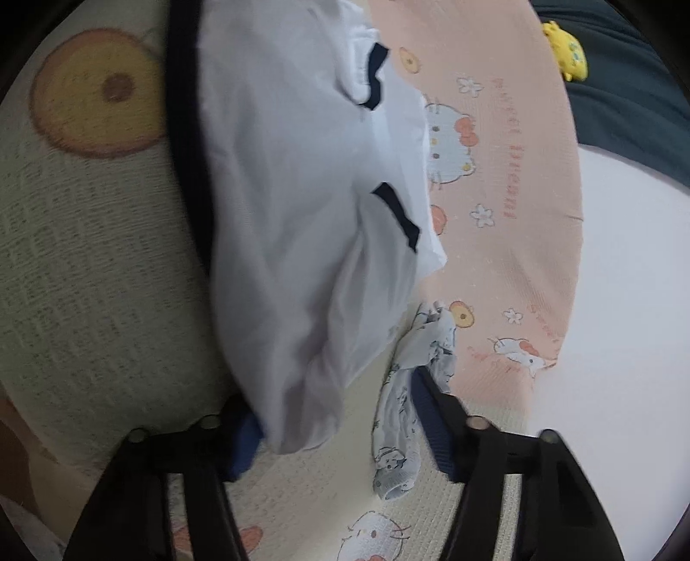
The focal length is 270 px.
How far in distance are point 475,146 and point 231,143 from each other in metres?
0.550

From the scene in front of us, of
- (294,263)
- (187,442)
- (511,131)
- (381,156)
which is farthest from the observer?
(511,131)

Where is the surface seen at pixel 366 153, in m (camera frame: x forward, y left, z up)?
(0.177, -0.017, 0.103)

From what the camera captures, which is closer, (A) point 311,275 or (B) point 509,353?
(A) point 311,275

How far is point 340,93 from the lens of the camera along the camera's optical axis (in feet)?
0.472

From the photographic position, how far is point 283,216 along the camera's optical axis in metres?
0.109

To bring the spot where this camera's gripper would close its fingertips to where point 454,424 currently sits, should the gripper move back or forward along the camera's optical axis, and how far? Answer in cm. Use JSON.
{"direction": "back", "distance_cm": 5.6}

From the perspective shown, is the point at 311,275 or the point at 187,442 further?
the point at 311,275

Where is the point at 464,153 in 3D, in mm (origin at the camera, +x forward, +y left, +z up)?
(459, -253, 292)

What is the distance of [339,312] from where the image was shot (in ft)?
0.443

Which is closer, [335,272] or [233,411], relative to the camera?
[233,411]

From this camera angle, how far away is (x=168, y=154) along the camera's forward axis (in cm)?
6.4

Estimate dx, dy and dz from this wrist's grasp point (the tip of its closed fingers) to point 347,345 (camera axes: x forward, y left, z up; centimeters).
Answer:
(0.6, -0.1, 0.9)

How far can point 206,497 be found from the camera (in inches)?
1.76

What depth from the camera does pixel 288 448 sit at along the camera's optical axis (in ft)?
0.331

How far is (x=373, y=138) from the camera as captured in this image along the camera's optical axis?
188 mm

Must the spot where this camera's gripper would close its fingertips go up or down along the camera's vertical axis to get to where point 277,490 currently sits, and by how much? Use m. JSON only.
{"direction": "down", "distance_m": 0.079}

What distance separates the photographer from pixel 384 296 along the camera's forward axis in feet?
0.585

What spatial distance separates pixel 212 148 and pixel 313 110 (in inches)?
3.04

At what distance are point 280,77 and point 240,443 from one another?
0.154 metres

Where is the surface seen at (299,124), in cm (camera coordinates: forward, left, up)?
(11.3, 2.2, 8.5)

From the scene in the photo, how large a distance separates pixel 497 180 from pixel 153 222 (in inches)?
24.36

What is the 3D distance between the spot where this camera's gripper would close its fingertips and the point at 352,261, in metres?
0.057

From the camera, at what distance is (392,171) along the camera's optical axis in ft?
0.696

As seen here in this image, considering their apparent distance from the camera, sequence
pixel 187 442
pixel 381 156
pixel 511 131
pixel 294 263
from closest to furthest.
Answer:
pixel 187 442
pixel 294 263
pixel 381 156
pixel 511 131

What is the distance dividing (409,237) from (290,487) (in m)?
0.192

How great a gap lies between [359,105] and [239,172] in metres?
0.138
